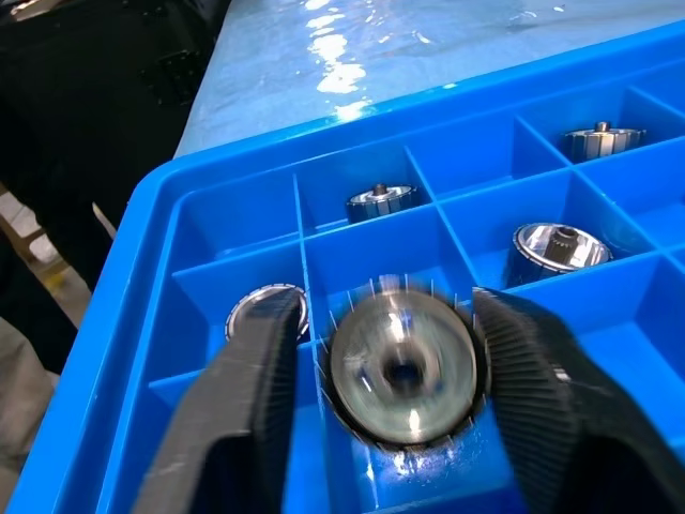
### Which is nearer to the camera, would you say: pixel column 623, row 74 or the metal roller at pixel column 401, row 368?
The metal roller at pixel column 401, row 368.

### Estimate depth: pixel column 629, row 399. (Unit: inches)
About 2.5in.

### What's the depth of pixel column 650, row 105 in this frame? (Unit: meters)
About 0.187m.

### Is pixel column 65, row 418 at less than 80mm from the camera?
No.

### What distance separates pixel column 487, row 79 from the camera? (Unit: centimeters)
About 19.3cm.

